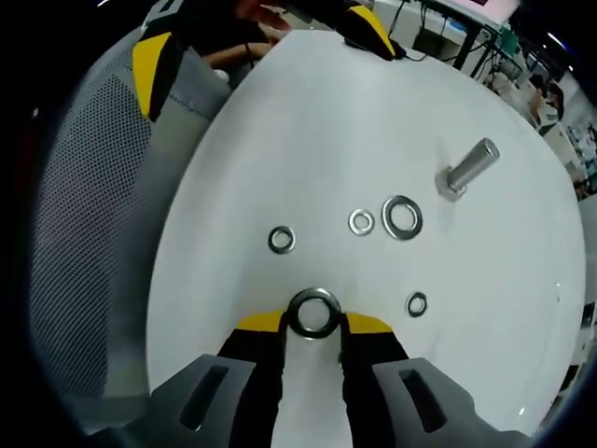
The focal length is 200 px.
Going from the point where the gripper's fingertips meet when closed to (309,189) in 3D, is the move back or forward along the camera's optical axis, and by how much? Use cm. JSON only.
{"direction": "forward", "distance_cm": 2.1}

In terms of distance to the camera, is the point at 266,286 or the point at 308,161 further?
the point at 308,161

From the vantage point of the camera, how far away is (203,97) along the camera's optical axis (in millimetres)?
166

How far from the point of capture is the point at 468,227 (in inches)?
5.32

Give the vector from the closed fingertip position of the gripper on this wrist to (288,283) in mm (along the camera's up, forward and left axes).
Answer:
(25, 3, 16)

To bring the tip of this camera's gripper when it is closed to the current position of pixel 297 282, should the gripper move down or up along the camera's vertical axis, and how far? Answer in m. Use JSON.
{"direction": "up", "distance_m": 0.026}

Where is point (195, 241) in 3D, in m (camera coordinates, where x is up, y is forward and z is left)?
(-0.010, 0.138, 0.087)

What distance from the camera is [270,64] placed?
0.21m

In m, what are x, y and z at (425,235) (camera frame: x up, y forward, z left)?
(-0.006, 0.134, -0.094)

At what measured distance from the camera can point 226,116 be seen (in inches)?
6.88

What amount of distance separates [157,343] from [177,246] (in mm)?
92

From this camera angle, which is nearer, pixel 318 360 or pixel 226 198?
pixel 318 360

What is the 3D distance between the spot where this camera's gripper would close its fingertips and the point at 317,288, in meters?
0.02

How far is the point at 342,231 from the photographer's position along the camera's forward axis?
5.40 inches

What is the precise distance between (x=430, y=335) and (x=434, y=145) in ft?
0.58

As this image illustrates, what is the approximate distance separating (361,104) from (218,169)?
15.9 cm

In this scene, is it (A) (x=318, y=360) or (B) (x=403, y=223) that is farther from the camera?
(B) (x=403, y=223)

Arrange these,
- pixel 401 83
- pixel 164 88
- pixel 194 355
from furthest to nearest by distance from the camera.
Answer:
pixel 401 83, pixel 194 355, pixel 164 88

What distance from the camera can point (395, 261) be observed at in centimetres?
13.0

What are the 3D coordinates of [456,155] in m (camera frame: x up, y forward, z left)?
(0.079, 0.157, -0.163)

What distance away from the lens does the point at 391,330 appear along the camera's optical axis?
7.9cm

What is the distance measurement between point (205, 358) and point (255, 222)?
0.10 metres

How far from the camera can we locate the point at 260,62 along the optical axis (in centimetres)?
21.1

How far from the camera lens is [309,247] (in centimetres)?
13.4

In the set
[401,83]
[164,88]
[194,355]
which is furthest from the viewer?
[401,83]

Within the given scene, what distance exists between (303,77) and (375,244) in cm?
21.3

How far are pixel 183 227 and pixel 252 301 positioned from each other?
84 mm
